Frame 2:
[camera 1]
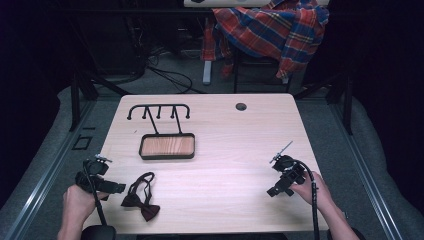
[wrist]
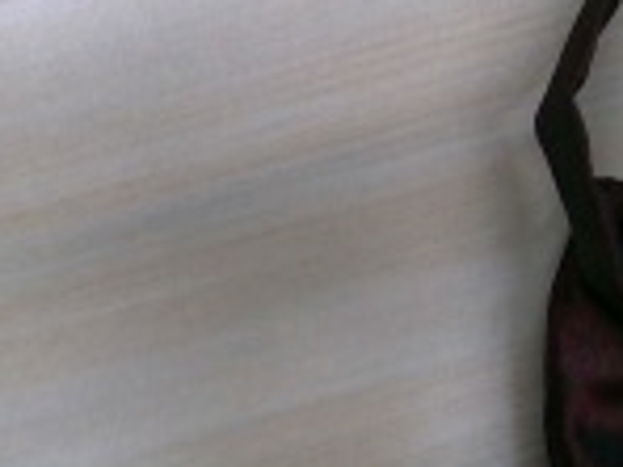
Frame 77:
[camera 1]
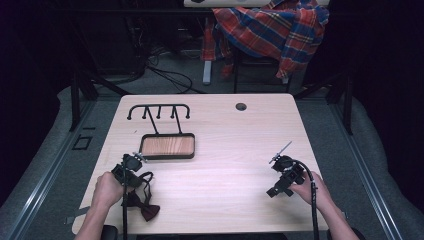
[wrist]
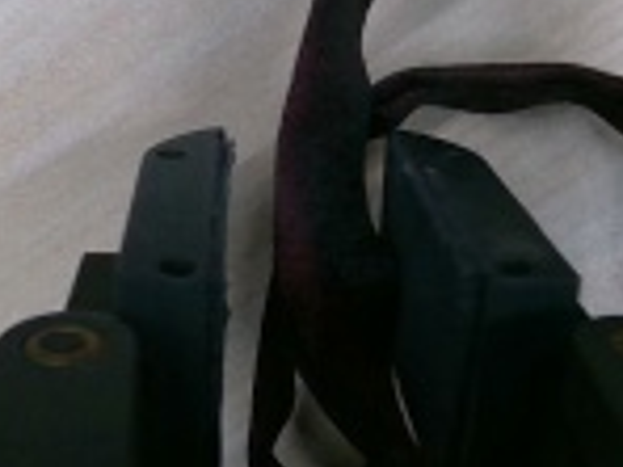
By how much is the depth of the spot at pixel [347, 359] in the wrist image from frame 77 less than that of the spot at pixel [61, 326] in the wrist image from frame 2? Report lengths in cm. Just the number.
6.1
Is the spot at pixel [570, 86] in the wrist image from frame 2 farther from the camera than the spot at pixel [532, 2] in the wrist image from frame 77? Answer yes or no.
yes
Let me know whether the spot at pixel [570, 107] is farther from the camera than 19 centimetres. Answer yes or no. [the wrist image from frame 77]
no
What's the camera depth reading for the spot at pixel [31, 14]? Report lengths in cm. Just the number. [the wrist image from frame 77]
11.1
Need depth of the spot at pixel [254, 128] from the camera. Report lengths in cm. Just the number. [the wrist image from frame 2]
15.5
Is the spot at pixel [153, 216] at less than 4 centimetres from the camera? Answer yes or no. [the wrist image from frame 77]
no
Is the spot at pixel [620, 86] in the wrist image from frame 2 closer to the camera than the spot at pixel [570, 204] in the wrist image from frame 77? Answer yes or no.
no
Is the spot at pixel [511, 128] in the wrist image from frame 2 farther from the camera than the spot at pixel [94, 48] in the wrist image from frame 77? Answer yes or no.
yes
